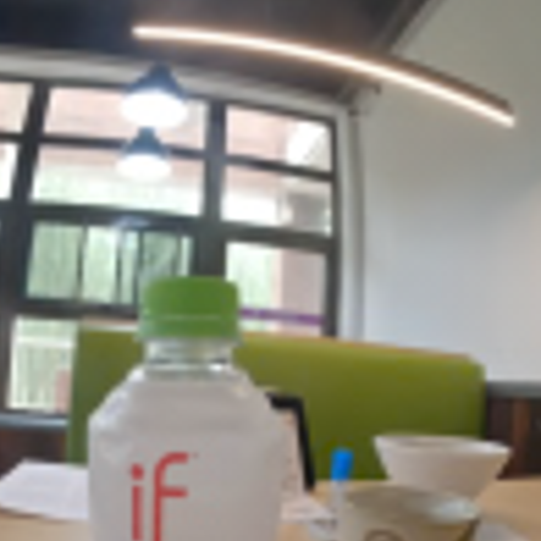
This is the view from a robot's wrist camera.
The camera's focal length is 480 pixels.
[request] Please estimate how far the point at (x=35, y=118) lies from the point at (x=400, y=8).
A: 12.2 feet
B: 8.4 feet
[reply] B
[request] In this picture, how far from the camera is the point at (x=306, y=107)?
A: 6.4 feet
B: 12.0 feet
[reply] B
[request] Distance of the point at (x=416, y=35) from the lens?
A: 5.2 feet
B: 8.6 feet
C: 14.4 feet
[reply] B
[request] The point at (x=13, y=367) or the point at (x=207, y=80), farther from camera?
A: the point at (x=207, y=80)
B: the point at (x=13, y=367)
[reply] A
